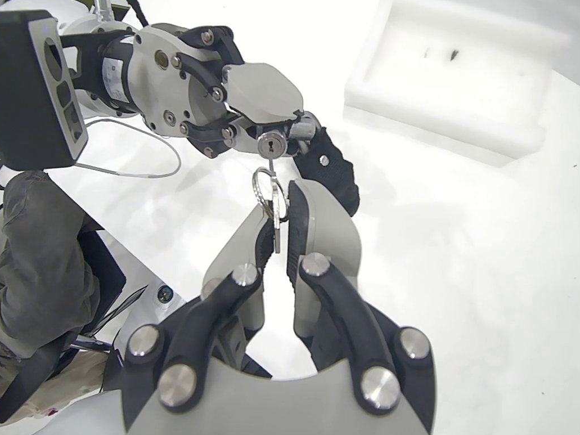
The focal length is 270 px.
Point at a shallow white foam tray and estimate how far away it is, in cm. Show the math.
Location: (445, 82)
Edges: (365, 41), (544, 97)
Apparent span = √((544 − 365)² + (97 − 41)²) = 188 px
Real span ≈ 25.6 cm
Depth = focal length × real span / apparent span = 270 × 25.6 / 188 = 36.8 cm
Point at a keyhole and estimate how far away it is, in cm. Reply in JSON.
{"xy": [270, 144], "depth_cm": 18.1}
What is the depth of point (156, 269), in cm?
45.7
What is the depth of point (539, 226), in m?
0.344
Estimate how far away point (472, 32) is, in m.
0.341
